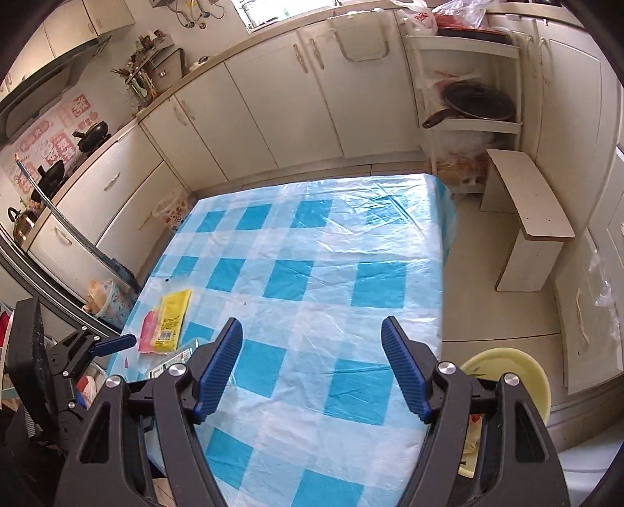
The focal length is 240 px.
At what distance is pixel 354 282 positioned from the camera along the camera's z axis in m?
0.26

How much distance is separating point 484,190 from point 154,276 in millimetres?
979

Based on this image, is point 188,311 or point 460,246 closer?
point 188,311

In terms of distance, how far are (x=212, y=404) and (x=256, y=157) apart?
1.29m

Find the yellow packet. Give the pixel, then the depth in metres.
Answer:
[172, 316], 0.312 metres

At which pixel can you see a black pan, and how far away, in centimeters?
(476, 103), 52.9 centimeters

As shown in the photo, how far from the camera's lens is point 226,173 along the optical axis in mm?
1308

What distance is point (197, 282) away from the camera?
1.137ft

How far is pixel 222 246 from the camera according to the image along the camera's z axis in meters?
0.38

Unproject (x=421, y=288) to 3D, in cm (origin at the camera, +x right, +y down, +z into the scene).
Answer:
(10.9, 2.7, 22.3)

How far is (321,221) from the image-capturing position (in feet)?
1.09

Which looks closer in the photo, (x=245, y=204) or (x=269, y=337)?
(x=269, y=337)

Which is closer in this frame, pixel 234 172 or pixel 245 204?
pixel 245 204

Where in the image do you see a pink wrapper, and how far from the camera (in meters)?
(148,328), 0.313 meters

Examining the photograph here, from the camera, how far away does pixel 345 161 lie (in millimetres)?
1083

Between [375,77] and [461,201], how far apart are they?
0.59 meters

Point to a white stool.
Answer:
[534, 218]

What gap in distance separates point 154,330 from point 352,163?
1.07m

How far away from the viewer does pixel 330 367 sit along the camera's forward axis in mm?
208

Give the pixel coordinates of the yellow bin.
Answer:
[528,378]

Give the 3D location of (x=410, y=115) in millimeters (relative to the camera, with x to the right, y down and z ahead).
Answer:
(399, -597, 791)

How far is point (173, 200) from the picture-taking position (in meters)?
1.19
